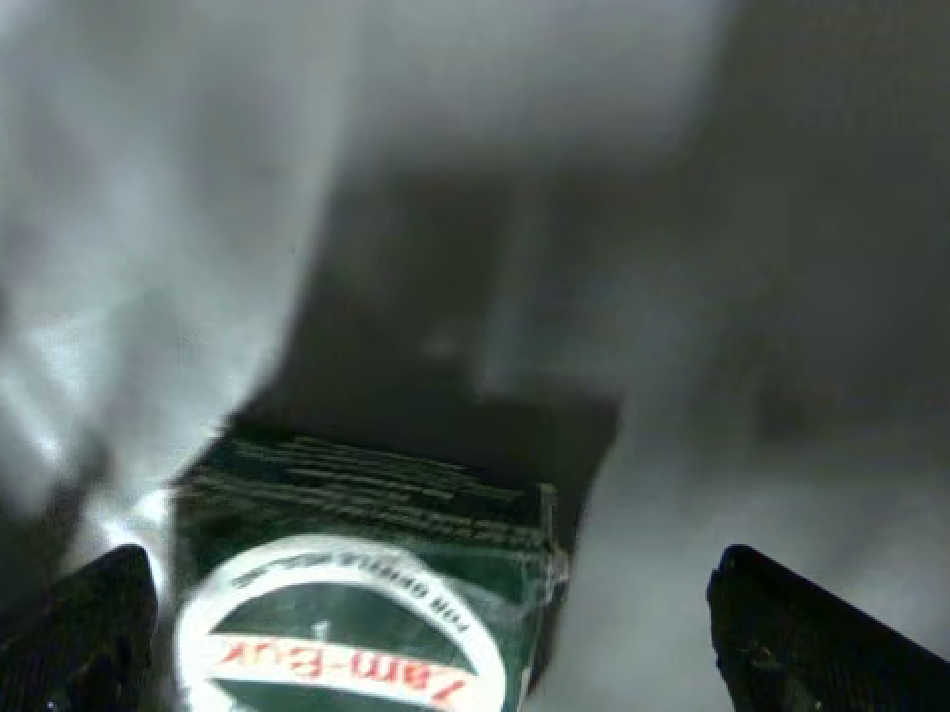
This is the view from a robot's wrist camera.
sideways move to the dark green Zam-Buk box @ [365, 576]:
0.9 cm left.
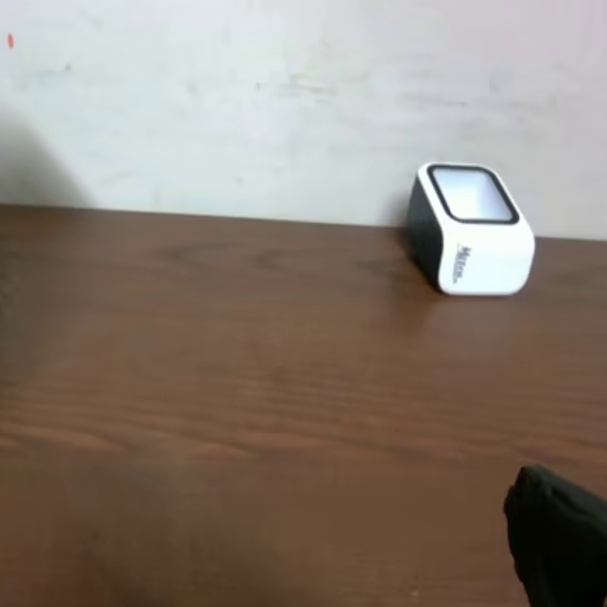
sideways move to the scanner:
20.4 cm right.
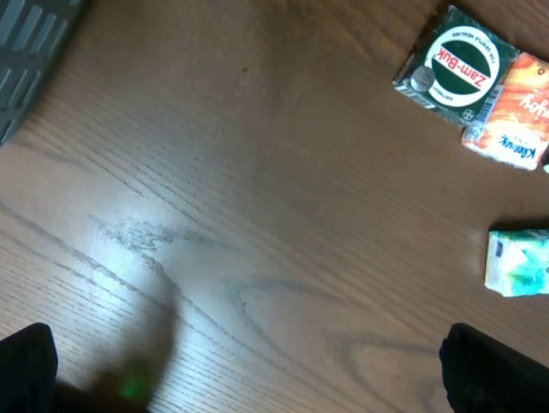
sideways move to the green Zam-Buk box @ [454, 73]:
15.2 cm right.
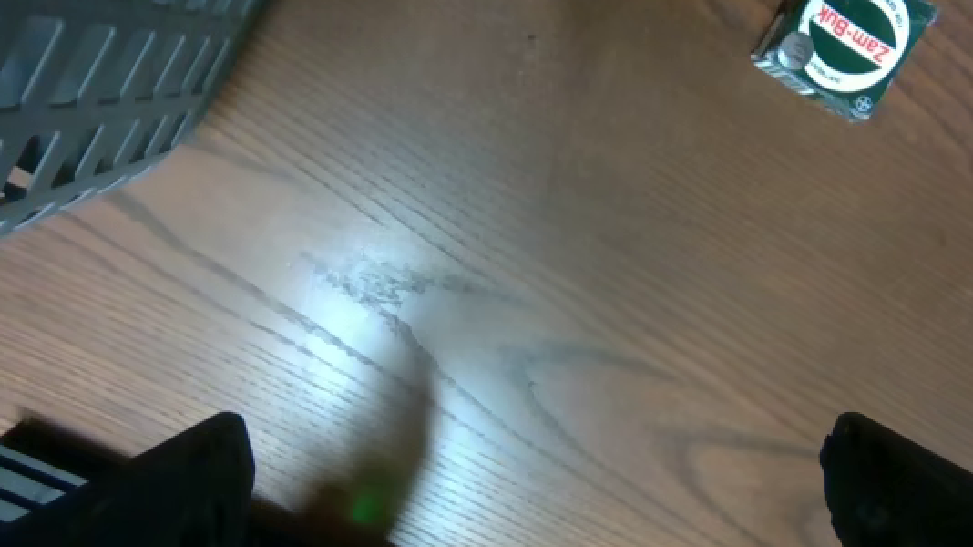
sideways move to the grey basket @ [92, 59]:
12.6 cm left.
